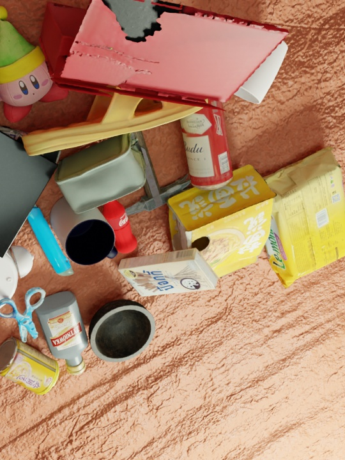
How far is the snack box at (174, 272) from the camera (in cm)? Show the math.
Edges: (123, 276), (210, 267)
Physical span ≈ 14.8 cm
Span in the image = √((210 − 123)² + (276 − 267)²) = 87 px
Focal length ≈ 590 px
Depth = focal length × physical span / span in the image = 590 × 14.8 / 87 = 100.4 cm
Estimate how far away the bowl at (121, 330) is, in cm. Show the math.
Edges: (88, 331), (155, 331)
Physical span ≈ 11.9 cm
Span in the image = 155 − 88 = 67 px
Depth = focal length × physical span / span in the image = 590 × 11.9 / 67 = 104.8 cm
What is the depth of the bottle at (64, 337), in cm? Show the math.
Edges: (51, 294), (80, 374)
Physical span ≈ 15.0 cm
Span in the image = √((80 − 51)² + (374 − 294)²) = 85 px
Depth = focal length × physical span / span in the image = 590 × 15.0 / 85 = 104.1 cm
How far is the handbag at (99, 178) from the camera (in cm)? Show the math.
Edges: (59, 188), (142, 154)
Physical span ≈ 13.0 cm
Span in the image = √((142 − 59)² + (188 − 154)²) = 90 px
Depth = focal length × physical span / span in the image = 590 × 13.0 / 90 = 85.2 cm
